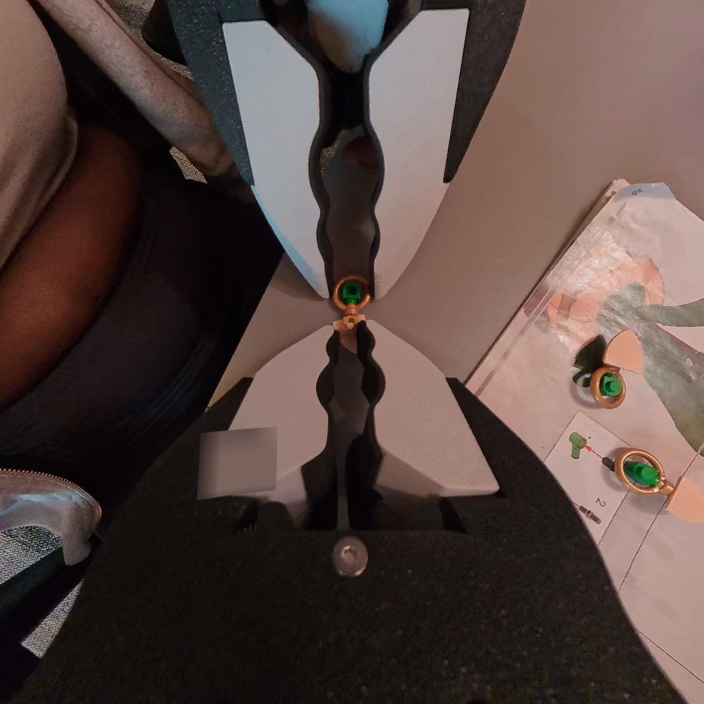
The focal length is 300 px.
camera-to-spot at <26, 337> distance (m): 0.165
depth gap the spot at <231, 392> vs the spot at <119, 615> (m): 0.045
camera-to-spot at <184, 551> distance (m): 0.053
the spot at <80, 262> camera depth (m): 0.175
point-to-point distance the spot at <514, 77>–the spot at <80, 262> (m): 0.266
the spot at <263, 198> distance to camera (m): 0.110
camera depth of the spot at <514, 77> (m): 0.159
